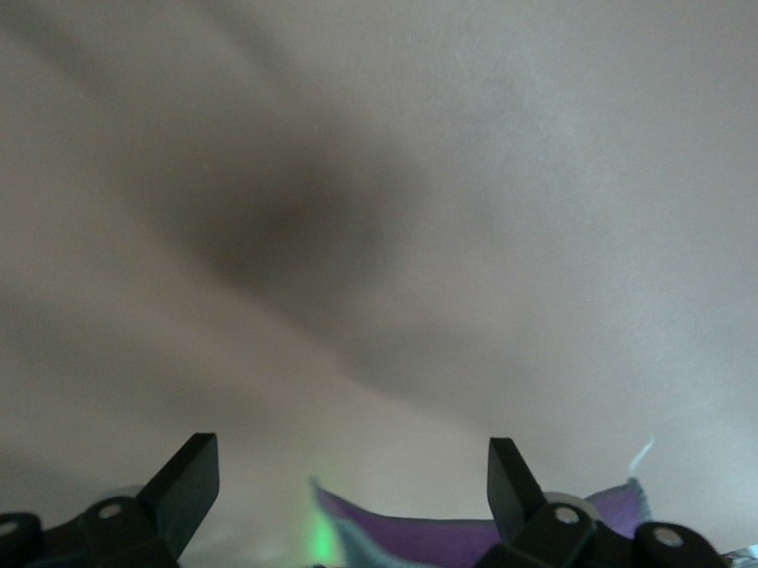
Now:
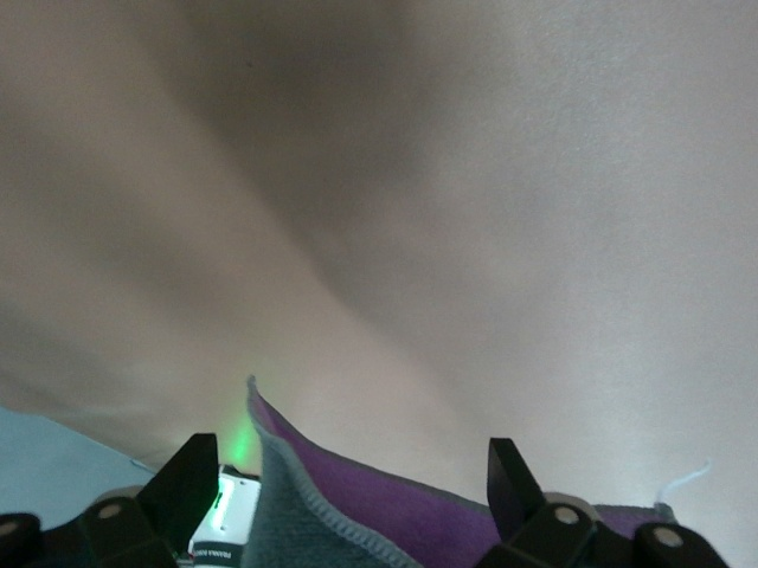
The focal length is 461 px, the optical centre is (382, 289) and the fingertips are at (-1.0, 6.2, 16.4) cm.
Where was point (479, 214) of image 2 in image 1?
[448, 286]
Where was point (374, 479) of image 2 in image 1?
[434, 528]
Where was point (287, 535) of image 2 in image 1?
out of view
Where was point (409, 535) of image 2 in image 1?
[467, 564]
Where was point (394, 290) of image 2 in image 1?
[406, 364]
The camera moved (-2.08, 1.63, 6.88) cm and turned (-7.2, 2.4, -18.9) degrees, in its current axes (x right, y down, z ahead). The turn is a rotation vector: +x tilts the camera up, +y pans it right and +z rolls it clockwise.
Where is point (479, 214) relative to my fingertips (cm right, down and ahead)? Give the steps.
Match in image 1: (448, 286)
Lens distortion: small
With the camera's turn undone = (448, 286) rotated by (7.2, -2.4, 18.9) degrees = (436, 247)
Disparity in x = 436 - 479 = -43 px
Pixels from centre = 436 - 382 = 54 px
Depth = (focal length * move right - pixels from centre * move ahead) / disparity = (461 * (-2.08) - 54 * 6.88) / (-43) = (-958.88 - 371.52) / (-43) = -1330.4 / (-43) = 30.9 cm
Right of the camera = (x - centre x) * depth / focal length = (479 - 382) * 30.9 / 461 = 6.5 cm
Down from the camera = (y - centre y) * depth / focal length = (214 - 289) * 30.9 / 461 = -5.0 cm
From the fingertips = (right, down, depth) - fingertips = (6.5, -5.0, 30.9) - (-1.0, 6.2, 16.4) = (7.5, -11.2, 14.5) cm
Would the fingertips close on that exact spot? no
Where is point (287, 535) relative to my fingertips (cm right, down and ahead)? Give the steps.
Match in image 1: out of view, so can't triangulate
Depth by eye ≈ 14.9 cm
Right of the camera ≈ -3.1 cm
Down from the camera ≈ 8.1 cm
From the fingertips = (right, down, depth) - fingertips = (-3.1, 8.1, 14.9) - (-1.0, 6.2, 16.4) = (-2.1, 1.9, -1.5) cm
Would the fingertips close on that exact spot? maybe
